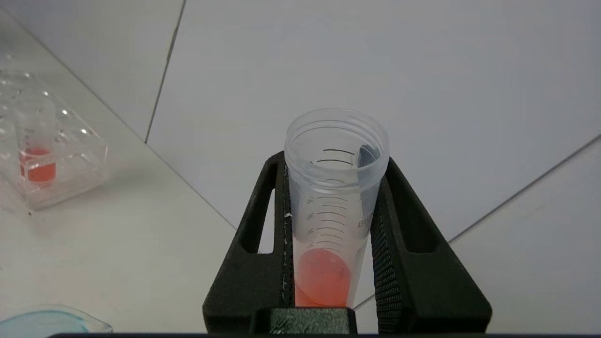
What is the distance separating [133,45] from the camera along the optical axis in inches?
16.20

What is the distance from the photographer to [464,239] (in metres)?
0.304

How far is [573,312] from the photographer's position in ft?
0.924

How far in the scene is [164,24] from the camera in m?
0.372

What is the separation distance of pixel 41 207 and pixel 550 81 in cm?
50.5

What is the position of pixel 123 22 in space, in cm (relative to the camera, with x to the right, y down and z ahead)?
(-23.8, -20.0, 40.3)

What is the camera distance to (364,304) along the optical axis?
39.5 cm

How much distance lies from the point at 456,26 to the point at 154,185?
0.412m

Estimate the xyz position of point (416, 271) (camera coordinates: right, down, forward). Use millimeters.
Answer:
(28, 24, 74)

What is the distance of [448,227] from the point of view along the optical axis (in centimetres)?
30.7

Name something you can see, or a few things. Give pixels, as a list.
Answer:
- clear graduated test tube [335, 196]

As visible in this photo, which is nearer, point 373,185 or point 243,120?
point 373,185

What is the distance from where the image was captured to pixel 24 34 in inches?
20.12

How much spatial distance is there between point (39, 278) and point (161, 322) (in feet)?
0.408

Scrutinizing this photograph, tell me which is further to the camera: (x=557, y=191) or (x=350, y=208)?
(x=557, y=191)

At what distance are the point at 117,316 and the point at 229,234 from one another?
17.1 cm

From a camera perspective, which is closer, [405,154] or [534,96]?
[534,96]

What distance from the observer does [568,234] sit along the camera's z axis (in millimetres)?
260
